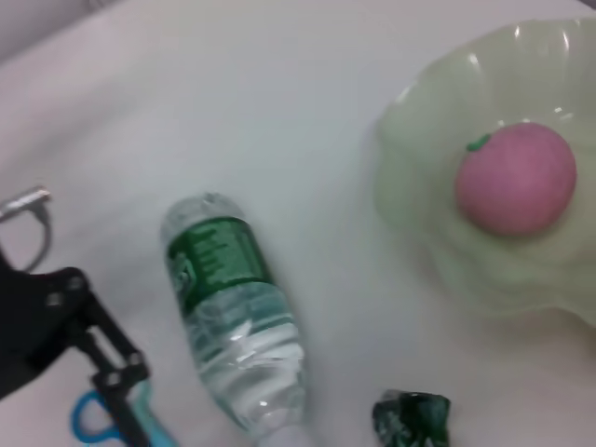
- closest between the plate located at (420, 187) and the bottle located at (234, 321): the bottle
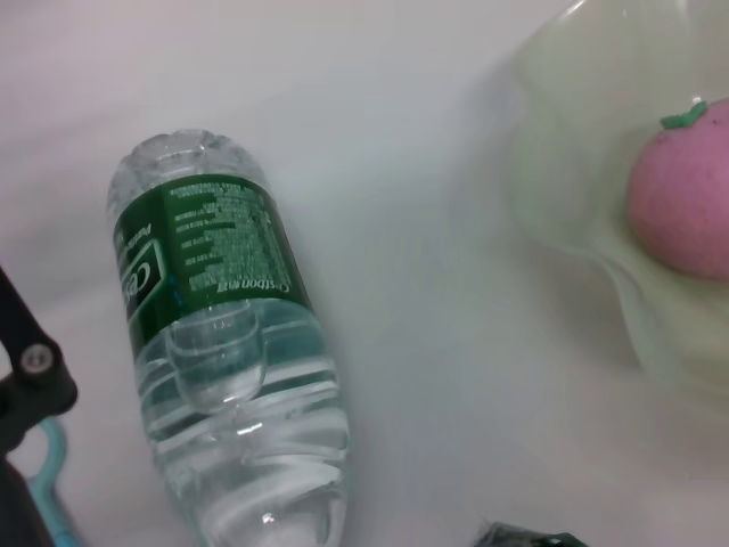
- closest between the green label located at (216, 245) and the surface at (625, 288): the green label located at (216, 245)
